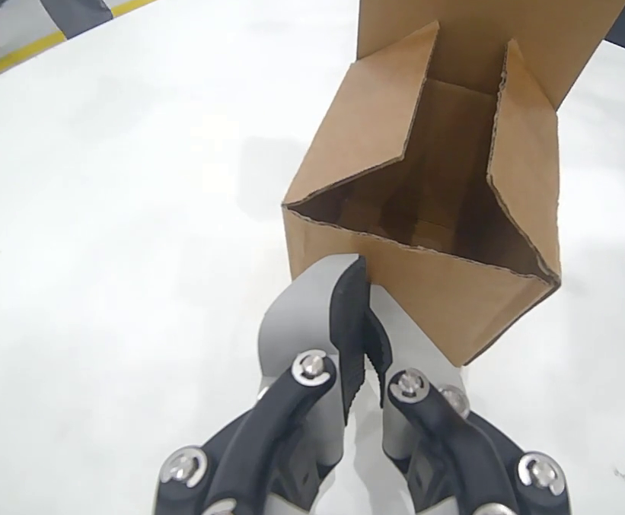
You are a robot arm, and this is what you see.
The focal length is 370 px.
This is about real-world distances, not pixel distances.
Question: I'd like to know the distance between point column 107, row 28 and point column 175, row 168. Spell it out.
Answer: two hundred two millimetres

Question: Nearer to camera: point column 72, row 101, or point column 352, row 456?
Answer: point column 352, row 456

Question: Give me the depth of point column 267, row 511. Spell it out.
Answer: sixty-three millimetres

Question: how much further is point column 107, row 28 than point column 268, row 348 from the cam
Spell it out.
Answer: two hundred fifty millimetres

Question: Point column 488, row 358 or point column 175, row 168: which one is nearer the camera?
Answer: point column 488, row 358

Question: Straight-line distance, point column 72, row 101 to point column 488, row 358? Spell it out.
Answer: three hundred twenty-two millimetres

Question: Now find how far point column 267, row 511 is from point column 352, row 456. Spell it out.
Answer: eighty-seven millimetres

